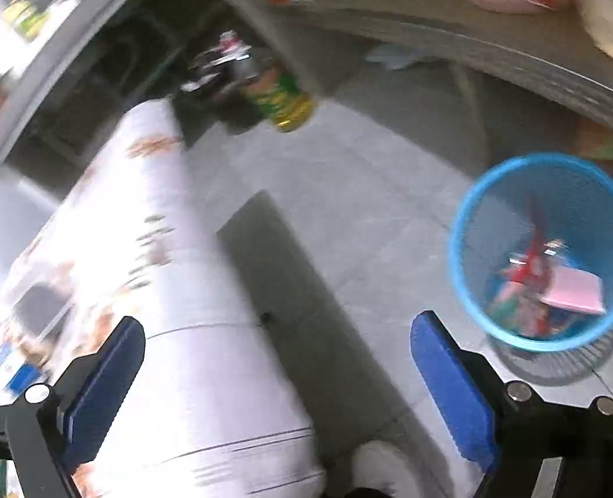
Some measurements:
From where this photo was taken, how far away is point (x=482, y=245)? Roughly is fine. 47 centimetres, roughly.
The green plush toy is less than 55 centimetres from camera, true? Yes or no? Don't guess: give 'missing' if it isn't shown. missing
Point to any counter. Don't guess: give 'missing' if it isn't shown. (x=186, y=304)
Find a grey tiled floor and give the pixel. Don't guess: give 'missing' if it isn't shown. (x=366, y=165)
